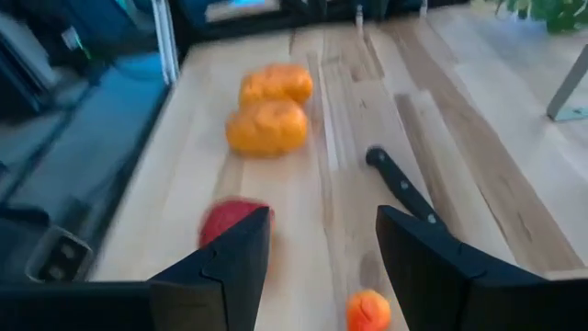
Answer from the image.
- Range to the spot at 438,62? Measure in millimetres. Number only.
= 406
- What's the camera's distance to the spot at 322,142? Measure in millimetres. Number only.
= 338
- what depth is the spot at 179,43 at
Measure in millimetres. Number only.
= 533
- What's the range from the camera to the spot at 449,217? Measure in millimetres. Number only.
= 254
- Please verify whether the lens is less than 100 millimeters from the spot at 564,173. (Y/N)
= N
